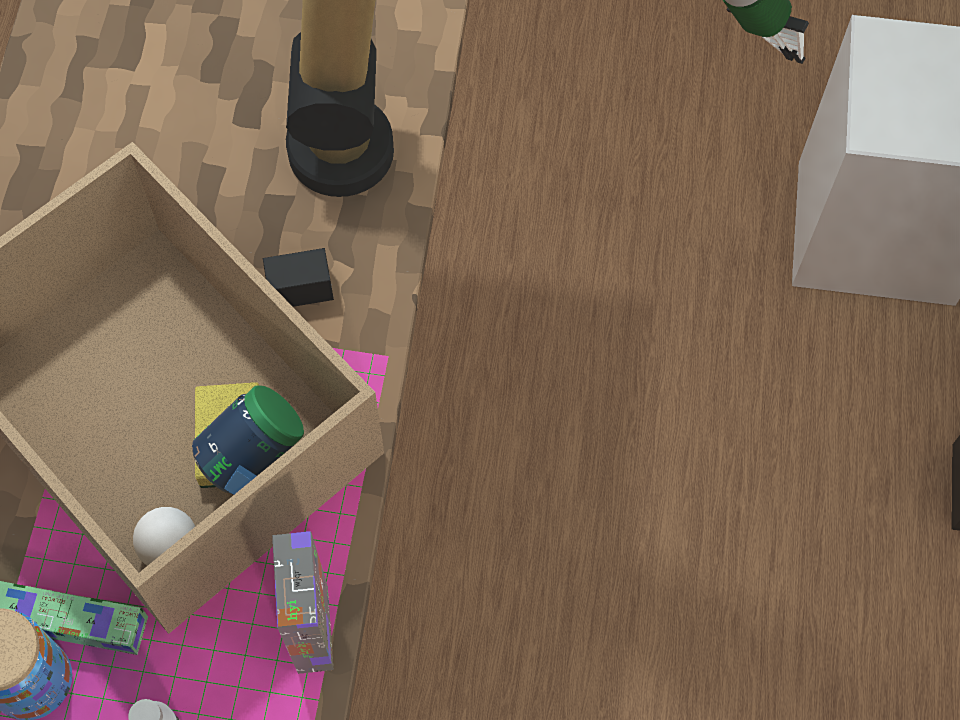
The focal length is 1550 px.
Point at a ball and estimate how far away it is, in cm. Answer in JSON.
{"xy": [159, 532], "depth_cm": 160.2}
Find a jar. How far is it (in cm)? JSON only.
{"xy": [247, 436], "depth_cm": 157.8}
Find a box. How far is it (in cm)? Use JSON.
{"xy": [300, 276], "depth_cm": 174.7}
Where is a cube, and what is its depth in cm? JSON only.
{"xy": [239, 480], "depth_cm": 156.7}
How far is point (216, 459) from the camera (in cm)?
158.9
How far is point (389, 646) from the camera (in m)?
2.49
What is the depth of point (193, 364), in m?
1.75
